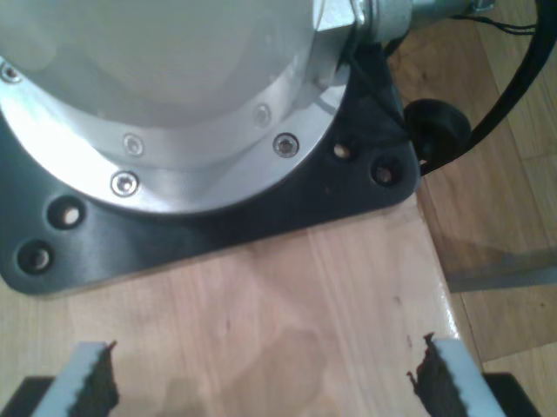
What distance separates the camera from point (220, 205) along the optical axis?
0.167 meters

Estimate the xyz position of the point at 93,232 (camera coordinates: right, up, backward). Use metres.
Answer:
(-0.062, -0.007, -0.178)

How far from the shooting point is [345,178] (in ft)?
0.614

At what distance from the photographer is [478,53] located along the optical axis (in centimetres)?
105.0

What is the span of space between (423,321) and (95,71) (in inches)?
5.55

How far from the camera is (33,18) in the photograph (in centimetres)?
7.1

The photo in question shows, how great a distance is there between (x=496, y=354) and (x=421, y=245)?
0.834 m

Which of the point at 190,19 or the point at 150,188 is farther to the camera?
the point at 150,188

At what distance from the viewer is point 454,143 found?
0.193 meters

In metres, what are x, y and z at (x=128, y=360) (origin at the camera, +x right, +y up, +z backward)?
(-0.050, -0.049, -0.177)

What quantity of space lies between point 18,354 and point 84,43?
0.440 ft

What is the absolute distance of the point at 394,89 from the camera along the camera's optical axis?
19.5 cm

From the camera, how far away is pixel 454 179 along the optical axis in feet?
3.216

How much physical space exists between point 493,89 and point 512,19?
16.5 cm

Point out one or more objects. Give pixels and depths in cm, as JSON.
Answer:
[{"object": "black base plate", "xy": [261, 208], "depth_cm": 16.9}]

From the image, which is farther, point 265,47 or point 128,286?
point 128,286

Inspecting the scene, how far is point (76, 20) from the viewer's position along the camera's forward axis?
0.071 metres
